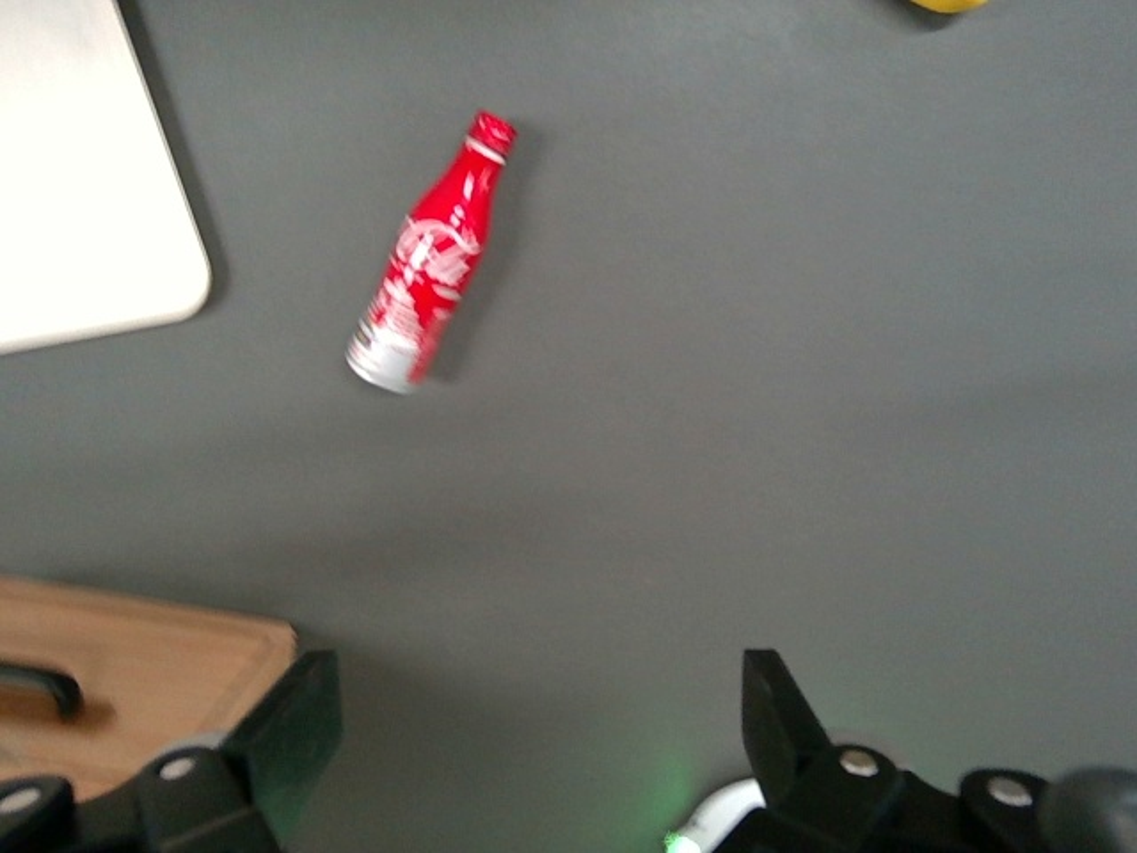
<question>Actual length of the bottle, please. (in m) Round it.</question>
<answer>0.18 m.</answer>
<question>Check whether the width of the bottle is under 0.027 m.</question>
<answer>No.</answer>
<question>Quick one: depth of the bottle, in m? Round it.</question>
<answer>0.41 m.</answer>
